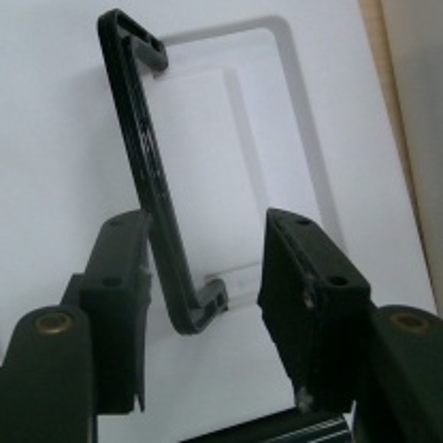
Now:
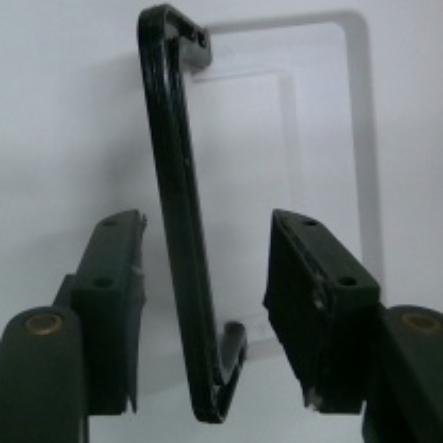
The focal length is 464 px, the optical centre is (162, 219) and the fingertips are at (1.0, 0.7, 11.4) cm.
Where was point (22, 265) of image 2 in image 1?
[36, 263]
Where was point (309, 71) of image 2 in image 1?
[250, 68]
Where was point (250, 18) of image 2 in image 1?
[195, 28]
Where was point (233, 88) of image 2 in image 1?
[187, 83]
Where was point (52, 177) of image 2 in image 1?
[51, 179]
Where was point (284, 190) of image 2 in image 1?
[243, 171]
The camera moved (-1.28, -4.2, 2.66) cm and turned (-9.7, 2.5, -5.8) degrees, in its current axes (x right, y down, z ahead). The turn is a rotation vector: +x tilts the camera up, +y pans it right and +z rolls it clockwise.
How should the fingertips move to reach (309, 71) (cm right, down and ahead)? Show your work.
Same point in image 1: (250, 68)
Lens distortion: small
With the camera's turn undone = (250, 68) rotated by (9.7, -2.5, 5.8) degrees = (255, -13)
Shift in y = -13 - 71 = -84 px
Pixels from centre = -13 - 219 = -232 px
Depth = (focal length * move down - pixels from centre * move ahead) / shift = (464 * (-4.2) - (-232) * 2.66) / (-84) = (-1948.8 - (-617.12)) / (-84) = -1331.68 / (-84) = 15.9 cm
Right of the camera = (x - centre x) * depth / focal length = (309 - 162) * 15.9 / 464 = 5.0 cm
Down from the camera = (y - centre y) * depth / focal length = (71 - 219) * 15.9 / 464 = -5.1 cm
Offset = (right, down, depth) - fingertips = (5.0, -5.1, 15.9) - (1.0, 0.7, 11.4) = (4.0, -5.8, 4.5) cm
Between the fingers? no
